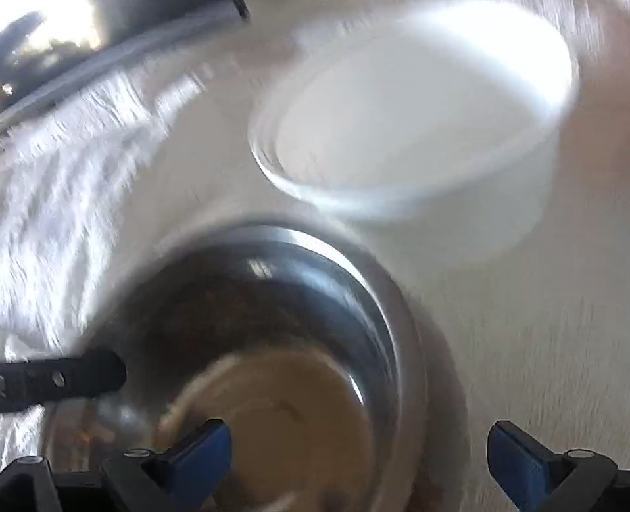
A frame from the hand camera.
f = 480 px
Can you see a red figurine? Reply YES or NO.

NO.

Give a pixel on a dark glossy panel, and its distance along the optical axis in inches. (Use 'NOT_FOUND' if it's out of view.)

(x=25, y=0), 14 in

